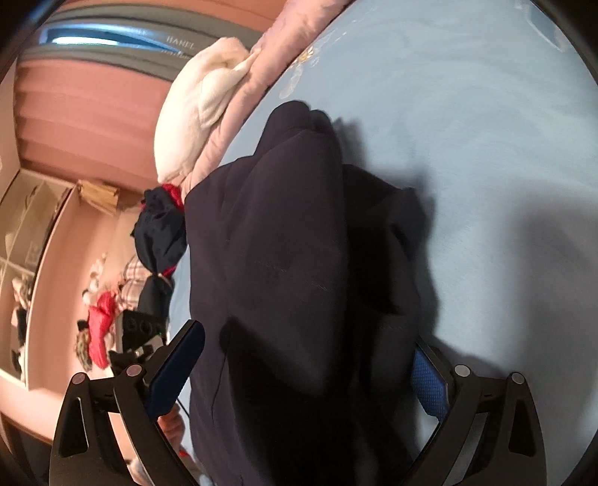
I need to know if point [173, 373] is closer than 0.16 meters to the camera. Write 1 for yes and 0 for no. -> 1
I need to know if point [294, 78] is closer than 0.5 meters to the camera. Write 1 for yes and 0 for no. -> 1
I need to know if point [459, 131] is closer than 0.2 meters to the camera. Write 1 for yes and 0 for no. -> 1
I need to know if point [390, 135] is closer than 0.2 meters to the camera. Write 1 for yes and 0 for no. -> 1
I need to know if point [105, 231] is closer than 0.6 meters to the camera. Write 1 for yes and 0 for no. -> 0
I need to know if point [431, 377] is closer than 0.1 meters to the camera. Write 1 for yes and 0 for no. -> 1
